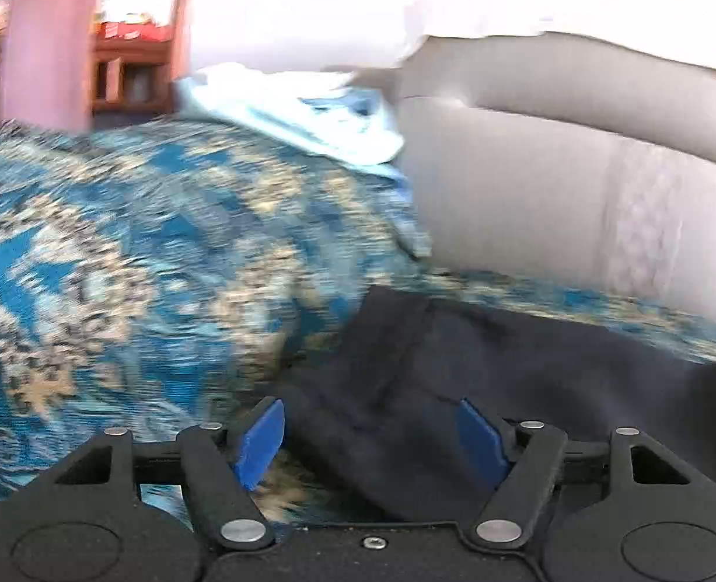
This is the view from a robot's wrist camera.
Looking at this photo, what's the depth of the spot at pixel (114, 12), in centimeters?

86.3 centimeters

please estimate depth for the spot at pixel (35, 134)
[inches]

10.6 inches

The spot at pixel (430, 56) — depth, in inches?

22.9 inches

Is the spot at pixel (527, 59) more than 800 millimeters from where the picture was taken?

no

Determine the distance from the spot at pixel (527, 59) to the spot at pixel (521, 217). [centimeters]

23.8 centimeters

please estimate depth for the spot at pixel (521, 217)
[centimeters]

52.0 centimeters

